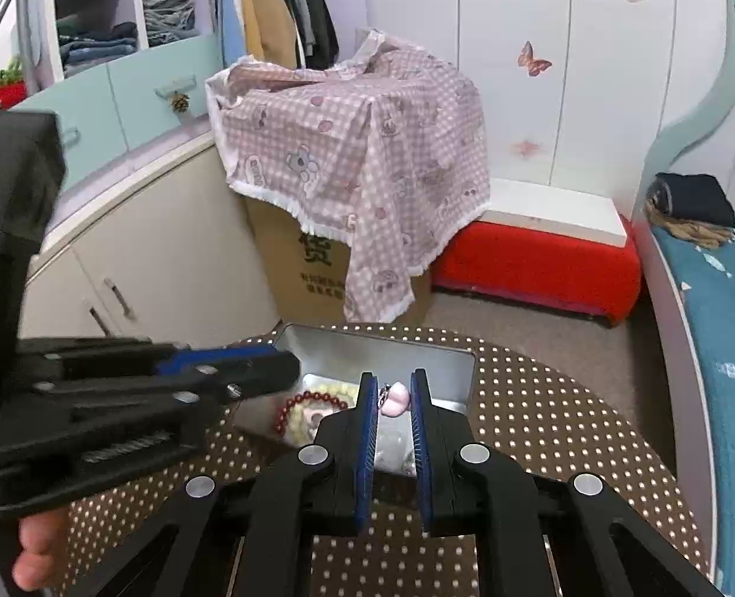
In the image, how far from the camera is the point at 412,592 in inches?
6.81

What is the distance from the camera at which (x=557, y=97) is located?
1049 millimetres

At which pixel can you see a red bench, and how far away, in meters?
[537,260], 1.130 meters

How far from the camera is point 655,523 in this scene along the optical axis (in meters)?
0.16

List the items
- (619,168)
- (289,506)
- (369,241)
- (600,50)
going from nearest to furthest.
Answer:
1. (289,506)
2. (369,241)
3. (600,50)
4. (619,168)

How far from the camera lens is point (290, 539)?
2.14 inches

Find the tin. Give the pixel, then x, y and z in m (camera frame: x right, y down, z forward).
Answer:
[373,345], at (0.004, 0.033, 0.258)

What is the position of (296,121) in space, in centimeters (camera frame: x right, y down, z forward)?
(-15.7, -38.1, 71.0)

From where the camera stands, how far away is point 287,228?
3.185 ft

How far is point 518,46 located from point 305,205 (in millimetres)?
984

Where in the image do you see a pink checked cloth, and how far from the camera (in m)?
(362, 154), 0.693 m

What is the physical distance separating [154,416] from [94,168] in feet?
2.78

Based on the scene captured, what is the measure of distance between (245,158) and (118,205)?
0.34 m

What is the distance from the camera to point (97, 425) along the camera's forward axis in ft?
0.21

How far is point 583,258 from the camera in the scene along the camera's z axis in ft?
3.44

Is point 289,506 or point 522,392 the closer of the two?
point 289,506

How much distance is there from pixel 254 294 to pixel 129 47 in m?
0.84

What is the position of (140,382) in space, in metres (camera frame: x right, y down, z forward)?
(-0.070, 0.026, 0.094)

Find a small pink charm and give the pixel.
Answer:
[398,395]

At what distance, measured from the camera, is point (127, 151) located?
684 millimetres

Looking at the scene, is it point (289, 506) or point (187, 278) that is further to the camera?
point (187, 278)
